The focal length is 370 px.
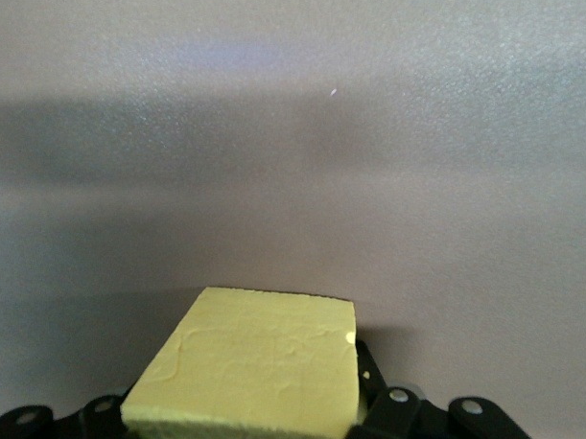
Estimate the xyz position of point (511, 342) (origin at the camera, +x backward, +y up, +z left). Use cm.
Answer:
(-14.2, -4.8, -8.5)

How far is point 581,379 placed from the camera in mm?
144

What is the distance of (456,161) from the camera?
0.124 meters

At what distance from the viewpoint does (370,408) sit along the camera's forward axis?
106 millimetres

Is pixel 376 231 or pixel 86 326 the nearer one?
pixel 376 231

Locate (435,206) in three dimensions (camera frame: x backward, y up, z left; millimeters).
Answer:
(-130, 5, -50)

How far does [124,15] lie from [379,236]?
0.115 meters

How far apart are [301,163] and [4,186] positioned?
118 mm

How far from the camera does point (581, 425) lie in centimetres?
15.0

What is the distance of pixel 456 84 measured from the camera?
4.62 inches

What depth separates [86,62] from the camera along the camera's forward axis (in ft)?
0.418

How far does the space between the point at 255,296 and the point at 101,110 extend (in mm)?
88

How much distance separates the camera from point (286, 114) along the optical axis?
0.412 feet

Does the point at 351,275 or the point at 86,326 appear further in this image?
the point at 86,326

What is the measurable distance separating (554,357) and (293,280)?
0.105 metres

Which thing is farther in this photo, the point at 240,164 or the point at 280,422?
the point at 240,164

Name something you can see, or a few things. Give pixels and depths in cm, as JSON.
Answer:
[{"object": "pale yellow foam cube", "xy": [253, 362], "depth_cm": 10.7}]

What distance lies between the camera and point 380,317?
0.145 m
